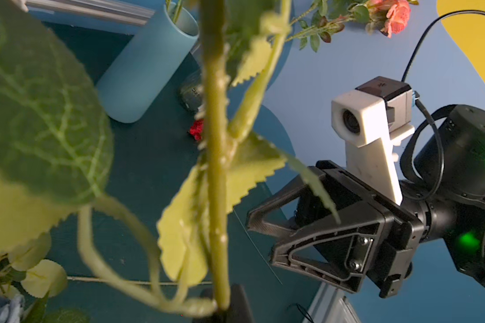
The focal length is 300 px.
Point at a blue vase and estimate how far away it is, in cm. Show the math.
Location: (150, 59)
Opposite edges: (125, 46), (168, 79)
Size in the image = sqrt((168 - 125)^2 + (79 - 46)^2) = 54 px
Actual size: about 8.4 cm
Depth = focal length * actual size / size in the image = 300 * 8.4 / 54 = 46.7 cm
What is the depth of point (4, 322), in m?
0.206
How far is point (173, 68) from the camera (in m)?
0.491
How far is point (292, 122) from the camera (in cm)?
78.4
